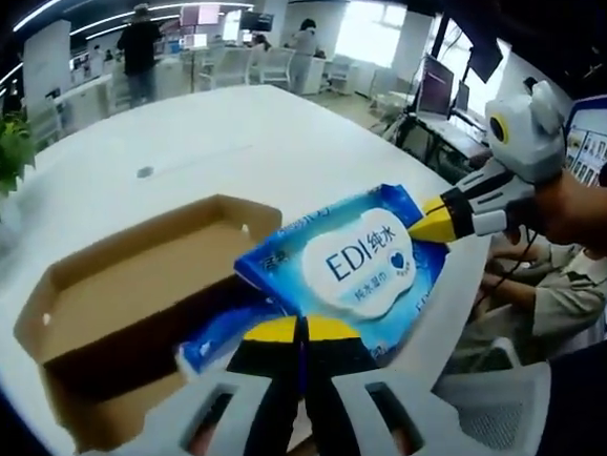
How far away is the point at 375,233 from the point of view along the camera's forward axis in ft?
0.565

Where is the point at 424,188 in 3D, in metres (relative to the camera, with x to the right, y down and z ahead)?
(0.313, -0.098, 0.504)

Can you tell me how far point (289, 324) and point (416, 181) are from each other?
542 millimetres

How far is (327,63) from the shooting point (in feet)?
11.249

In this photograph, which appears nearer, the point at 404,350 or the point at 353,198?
the point at 353,198

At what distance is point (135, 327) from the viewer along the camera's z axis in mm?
127

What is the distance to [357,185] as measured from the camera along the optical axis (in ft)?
1.481

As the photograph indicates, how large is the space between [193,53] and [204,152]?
2.903 m

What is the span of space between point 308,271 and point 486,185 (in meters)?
0.187

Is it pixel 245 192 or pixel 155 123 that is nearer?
pixel 245 192

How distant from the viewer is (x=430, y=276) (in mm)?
175

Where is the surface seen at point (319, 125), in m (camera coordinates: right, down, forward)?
(0.052, -0.324, 0.649)

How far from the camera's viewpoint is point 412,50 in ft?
9.425

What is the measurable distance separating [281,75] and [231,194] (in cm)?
300.7

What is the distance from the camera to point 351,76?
3.808m

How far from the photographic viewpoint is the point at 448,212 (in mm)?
165

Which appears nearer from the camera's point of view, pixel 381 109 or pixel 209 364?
pixel 209 364
